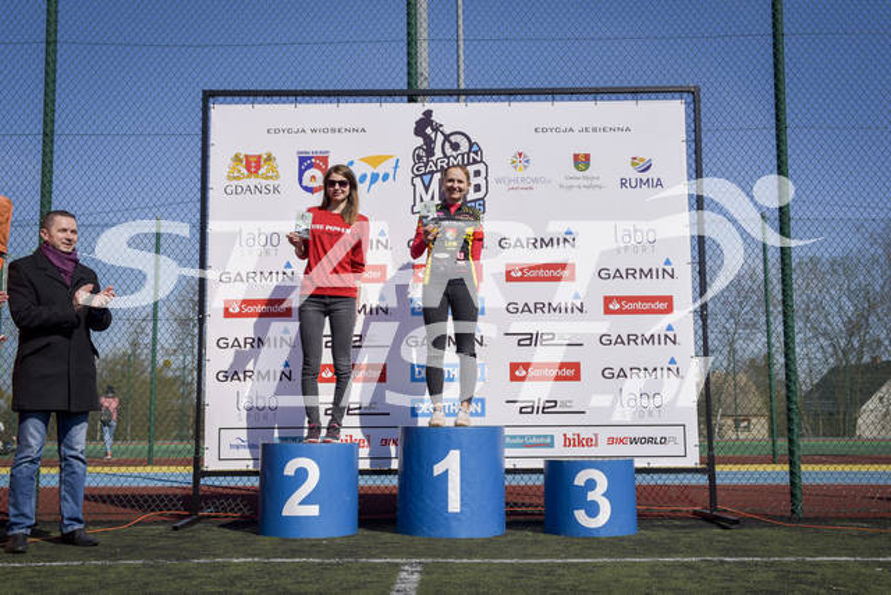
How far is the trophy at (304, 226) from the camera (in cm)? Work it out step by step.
Endpoints: (304, 210), (301, 238)
True size ≈ 16.7 cm
Size in the image = sqrt((304 - 301)^2 + (238 - 210)^2) = 28 px
Focal length ≈ 1090 px
Depth = focal length * true size / size in the image = 1090 * 16.7 / 28 = 650.1 cm
